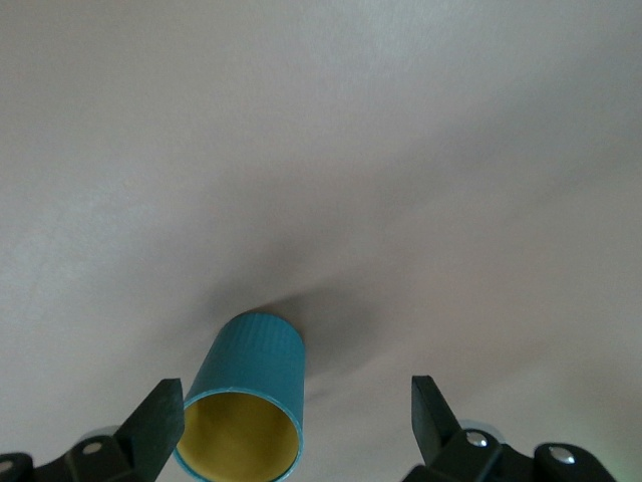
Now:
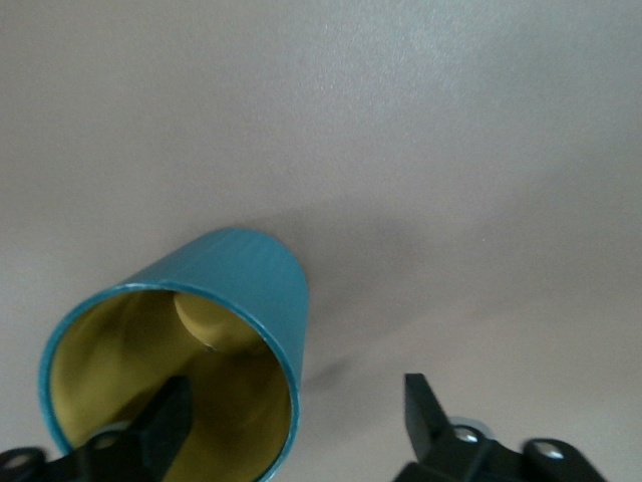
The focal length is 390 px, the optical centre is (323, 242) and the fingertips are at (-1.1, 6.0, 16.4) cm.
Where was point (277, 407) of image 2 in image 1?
[291, 430]
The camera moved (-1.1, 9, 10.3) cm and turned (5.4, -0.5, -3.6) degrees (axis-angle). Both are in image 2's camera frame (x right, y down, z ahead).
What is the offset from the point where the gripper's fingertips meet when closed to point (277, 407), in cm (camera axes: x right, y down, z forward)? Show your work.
Match in image 1: (291, 430)
Lens distortion: small
Corrected for the turn = (291, 430) rotated by (-5.4, 0.5, 3.6) degrees = (279, 475)
Disparity in y = 475 − 407 = 68 px
Pixels from centre = 475 − 242 = 233 px
Depth = (focal length × move down − pixels from centre × move ahead) / disparity = (390 × 9 − 233 × 10.3) / 68 = (3510 − 2399.9) / 68 = 1110.1 / 68 = 16.3 cm
Right of the camera = (x − centre x) × depth / focal length = (277 − 323) × 16.3 / 390 = -1.9 cm
Down from the camera = (y − centre y) × depth / focal length = (407 − 242) × 16.3 / 390 = 6.9 cm
From the fingertips = (right, down, depth) − fingertips = (-1.9, 6.9, 16.3) − (-1.1, 6.0, 16.4) = (-0.8, 0.9, -0.1) cm
Between the fingers? yes
